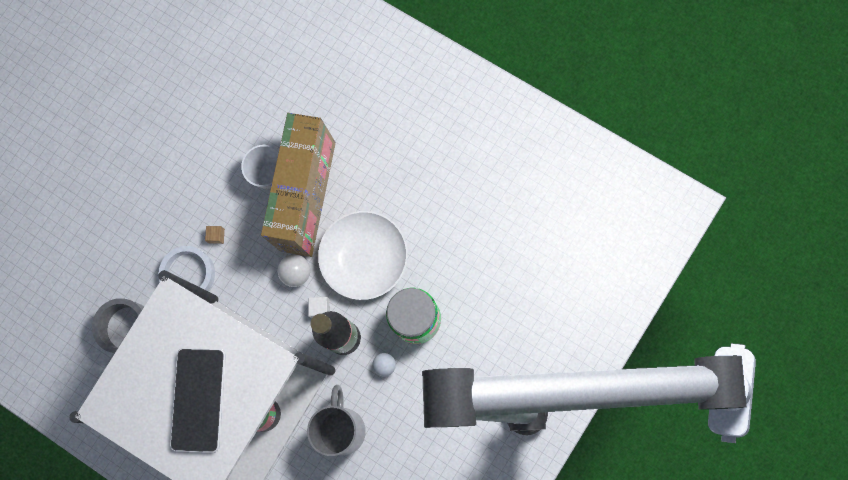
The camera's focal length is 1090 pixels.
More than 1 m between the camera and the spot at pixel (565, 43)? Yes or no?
Yes
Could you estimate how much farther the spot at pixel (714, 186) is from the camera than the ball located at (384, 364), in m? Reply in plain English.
It's 0.89 m farther away.
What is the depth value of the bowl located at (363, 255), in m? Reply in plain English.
Roughly 1.91 m from the viewpoint.
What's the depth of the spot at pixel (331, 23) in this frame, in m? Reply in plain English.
It's 2.00 m away.
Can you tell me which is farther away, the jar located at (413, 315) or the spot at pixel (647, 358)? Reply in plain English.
The farther one is the spot at pixel (647, 358).
